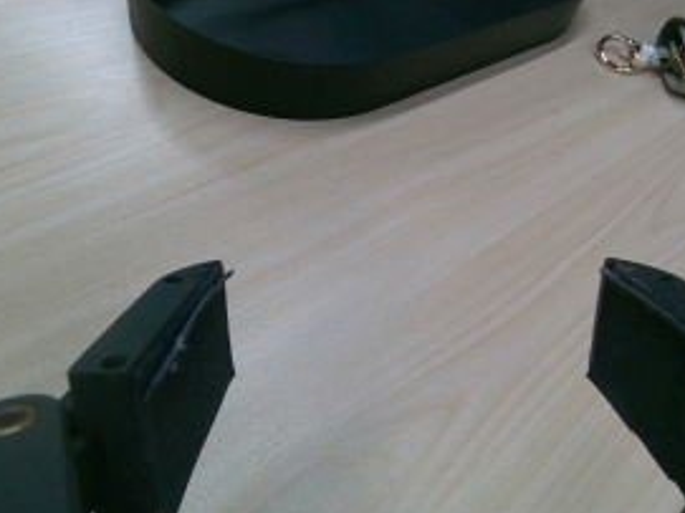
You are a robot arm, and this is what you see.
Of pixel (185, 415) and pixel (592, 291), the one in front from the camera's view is pixel (185, 415).
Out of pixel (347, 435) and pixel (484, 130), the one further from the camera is pixel (484, 130).
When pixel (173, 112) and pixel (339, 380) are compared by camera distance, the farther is pixel (173, 112).
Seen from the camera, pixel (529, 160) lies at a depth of 25.9 centimetres.
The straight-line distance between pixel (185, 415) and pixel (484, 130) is 22.4 centimetres.
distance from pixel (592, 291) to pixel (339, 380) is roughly 11.3 centimetres
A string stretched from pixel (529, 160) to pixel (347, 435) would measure 16.3 centimetres.
